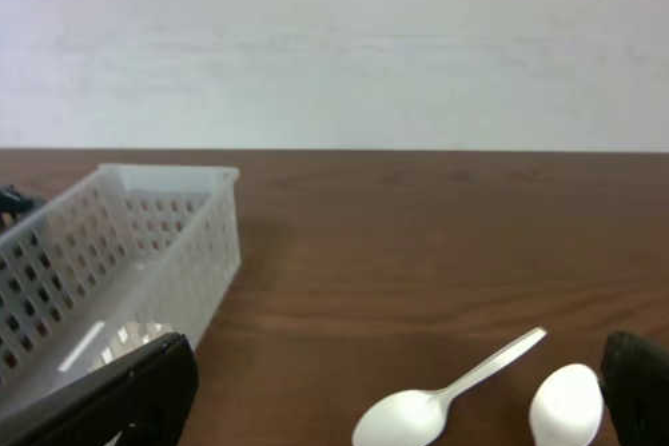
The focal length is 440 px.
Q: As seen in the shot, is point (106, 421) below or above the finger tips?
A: below
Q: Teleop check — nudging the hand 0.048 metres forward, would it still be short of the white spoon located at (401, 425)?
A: yes
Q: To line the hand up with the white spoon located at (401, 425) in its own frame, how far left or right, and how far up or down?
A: right 0.006 metres, then down 0.154 metres
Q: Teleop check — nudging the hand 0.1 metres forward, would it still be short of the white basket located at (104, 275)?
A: yes
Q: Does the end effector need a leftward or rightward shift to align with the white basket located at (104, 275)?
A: left
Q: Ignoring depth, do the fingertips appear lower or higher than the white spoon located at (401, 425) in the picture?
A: higher
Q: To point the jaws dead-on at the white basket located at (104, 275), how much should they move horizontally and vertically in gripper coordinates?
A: left 0.242 metres, then down 0.130 metres
